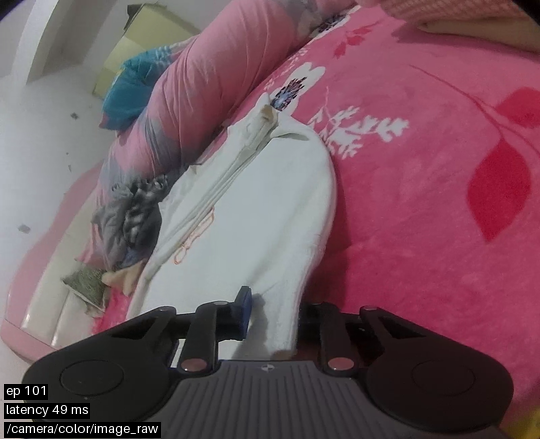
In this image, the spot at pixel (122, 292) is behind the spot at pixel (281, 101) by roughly 329 millimetres.
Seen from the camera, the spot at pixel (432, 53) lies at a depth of 175 millimetres.
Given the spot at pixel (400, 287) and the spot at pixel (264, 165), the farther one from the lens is the spot at pixel (264, 165).
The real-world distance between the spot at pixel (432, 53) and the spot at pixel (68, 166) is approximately 2001 millimetres.
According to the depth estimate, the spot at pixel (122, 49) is 1495 millimetres from the camera.
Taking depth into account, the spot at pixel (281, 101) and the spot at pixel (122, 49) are 2141 millimetres apart.
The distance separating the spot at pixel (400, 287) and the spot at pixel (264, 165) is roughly 222 millimetres.
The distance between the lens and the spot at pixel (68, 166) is 1337 millimetres.
